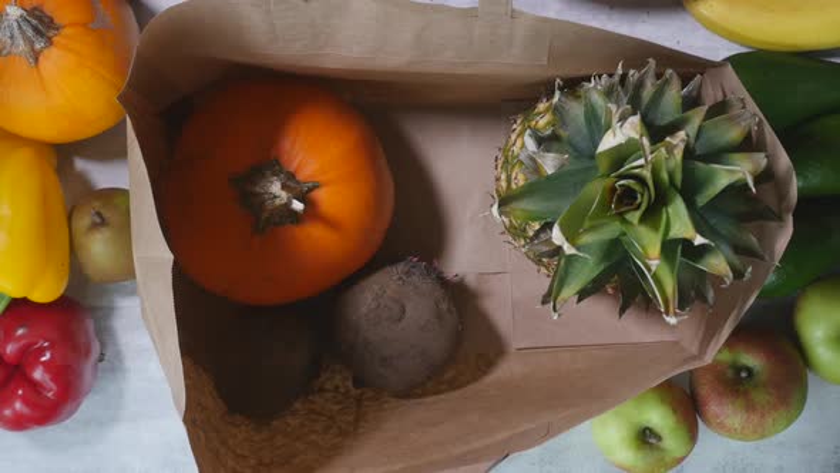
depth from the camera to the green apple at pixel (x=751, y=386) about 83.9 cm
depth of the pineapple about 63.1 cm
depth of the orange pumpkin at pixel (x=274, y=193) about 70.8 cm
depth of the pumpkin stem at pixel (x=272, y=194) about 70.8 cm
